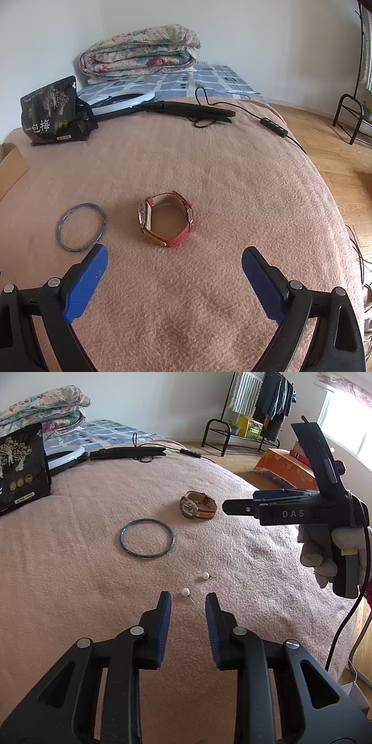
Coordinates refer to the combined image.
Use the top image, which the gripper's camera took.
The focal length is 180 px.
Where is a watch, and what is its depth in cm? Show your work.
Position in the image: (167, 218)
Edges: (140, 226), (193, 214)
Size in the image = √((193 − 140)² + (226 − 214)²) = 54 px
True size ≈ 5.5 cm
Depth = focal length × true size ÷ size in the image = 180 × 5.5 ÷ 54 = 18.3 cm
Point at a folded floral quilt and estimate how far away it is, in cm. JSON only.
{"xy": [140, 51], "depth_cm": 78.8}
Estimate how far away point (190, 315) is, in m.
0.13
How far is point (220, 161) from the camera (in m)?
0.26
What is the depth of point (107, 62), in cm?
82.7
